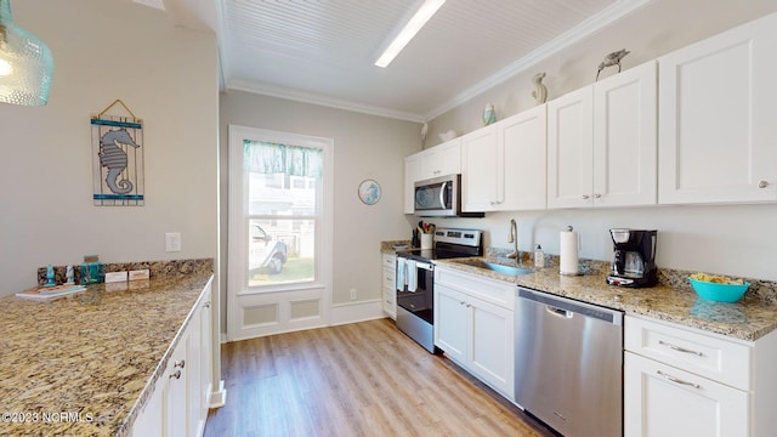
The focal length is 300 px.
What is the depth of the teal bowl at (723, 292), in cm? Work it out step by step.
Edges: (689, 281), (749, 285)
Real span ≈ 28.7 cm
Span in pixels = √((749 − 689)² + (285 − 281)²) = 60 px
Depth = focal length × real span ÷ span in pixels = 300 × 28.7 ÷ 60 = 143.5 cm
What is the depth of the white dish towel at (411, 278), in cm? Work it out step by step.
Edges: (411, 259), (412, 292)
Real span ≈ 34.2 cm
Span in pixels = √((412 − 411)² + (292 − 259)²) = 33 px
Depth = focal length × real span ÷ span in pixels = 300 × 34.2 ÷ 33 = 310.9 cm
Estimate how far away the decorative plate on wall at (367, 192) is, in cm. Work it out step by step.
Edges: (369, 178), (369, 205)
Real span ≈ 34.5 cm
Span in pixels = 205 − 178 = 27 px
Depth = focal length × real span ÷ span in pixels = 300 × 34.5 ÷ 27 = 383.3 cm
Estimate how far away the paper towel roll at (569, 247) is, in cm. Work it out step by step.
Edges: (569, 225), (569, 275)
Real span ≈ 34.5 cm
Span in pixels = 275 − 225 = 50 px
Depth = focal length × real span ÷ span in pixels = 300 × 34.5 ÷ 50 = 207.0 cm
